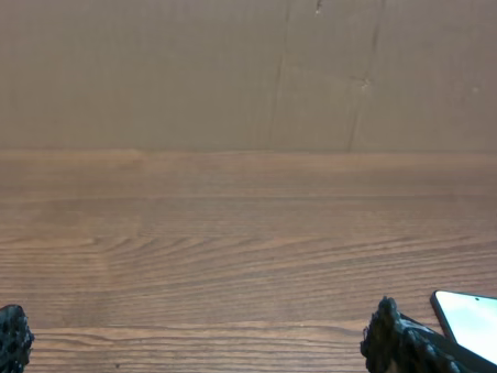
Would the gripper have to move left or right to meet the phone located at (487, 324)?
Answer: right
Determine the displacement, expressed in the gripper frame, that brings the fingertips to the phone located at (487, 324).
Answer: 243mm to the right, 157mm down, 154mm forward
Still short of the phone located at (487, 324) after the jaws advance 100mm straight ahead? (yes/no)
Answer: yes
